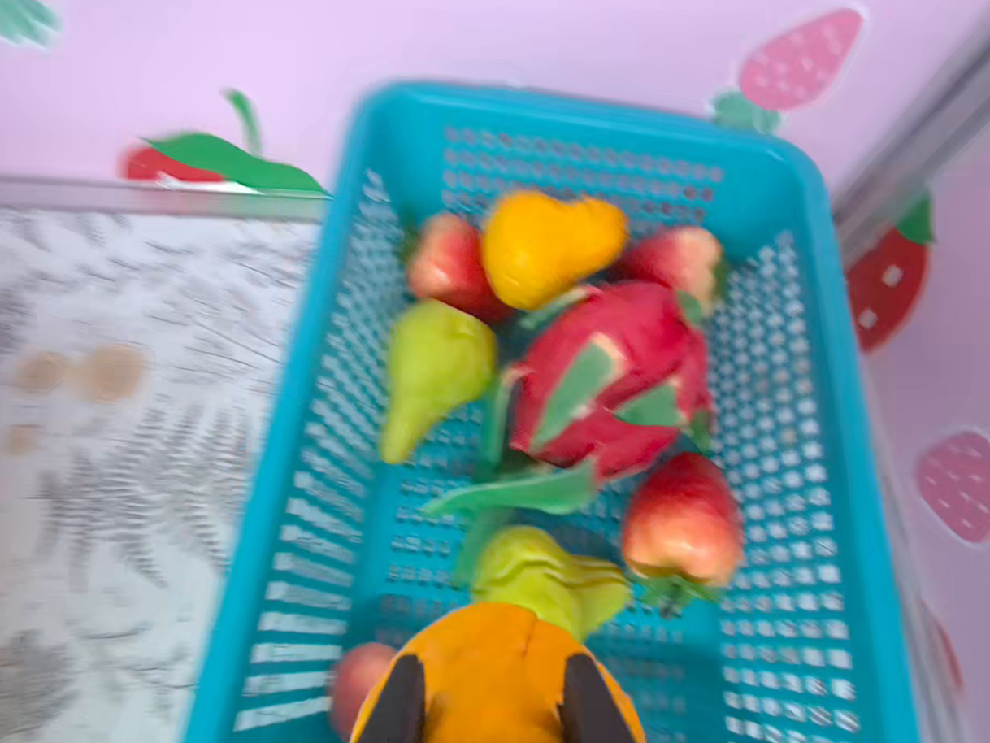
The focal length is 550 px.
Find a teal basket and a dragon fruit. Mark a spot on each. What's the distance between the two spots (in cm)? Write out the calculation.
Teal basket: at (768, 687), depth ≈ 26.0 cm
Dragon fruit: at (605, 379), depth ≈ 25.3 cm
Offset in the image plane ≈ 15.9 cm
Depth offset = 26.0 - 25.3 = 0.7 cm
Distance = √(offset in the image plane² + depth offset²) = √(15.9² + 0.7²) = 15.9 cm
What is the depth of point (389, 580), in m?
0.305
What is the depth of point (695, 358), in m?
0.273
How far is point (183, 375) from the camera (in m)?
0.341
